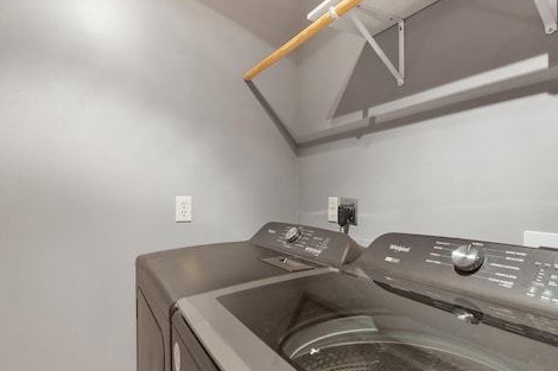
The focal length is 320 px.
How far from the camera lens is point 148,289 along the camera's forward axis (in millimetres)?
999

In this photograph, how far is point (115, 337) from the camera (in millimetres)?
1481

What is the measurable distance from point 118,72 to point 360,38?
3.63 ft

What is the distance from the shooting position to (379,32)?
1.32 m

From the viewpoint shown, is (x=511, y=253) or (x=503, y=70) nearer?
(x=511, y=253)

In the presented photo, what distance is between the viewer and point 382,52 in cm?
120

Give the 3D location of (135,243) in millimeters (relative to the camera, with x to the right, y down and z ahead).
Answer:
(-656, 276, 1531)

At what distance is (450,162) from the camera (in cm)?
102

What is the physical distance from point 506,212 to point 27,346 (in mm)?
1845

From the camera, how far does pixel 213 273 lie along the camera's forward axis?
95 centimetres

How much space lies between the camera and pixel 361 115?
142 cm

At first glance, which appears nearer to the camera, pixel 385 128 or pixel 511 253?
pixel 511 253

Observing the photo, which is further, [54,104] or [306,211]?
[306,211]

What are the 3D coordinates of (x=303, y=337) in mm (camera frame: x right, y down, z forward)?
(49, 290, 585)

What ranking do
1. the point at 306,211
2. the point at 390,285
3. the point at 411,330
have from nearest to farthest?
the point at 411,330 < the point at 390,285 < the point at 306,211

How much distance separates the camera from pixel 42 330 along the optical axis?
1374 mm

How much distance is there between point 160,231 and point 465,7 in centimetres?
153

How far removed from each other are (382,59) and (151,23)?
1110mm

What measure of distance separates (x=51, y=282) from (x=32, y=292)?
68 mm

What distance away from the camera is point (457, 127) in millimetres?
1005

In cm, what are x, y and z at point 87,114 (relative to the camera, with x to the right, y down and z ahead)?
(-82, -30, 147)

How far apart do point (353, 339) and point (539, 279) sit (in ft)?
1.26

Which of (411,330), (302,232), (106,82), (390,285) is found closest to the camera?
(411,330)
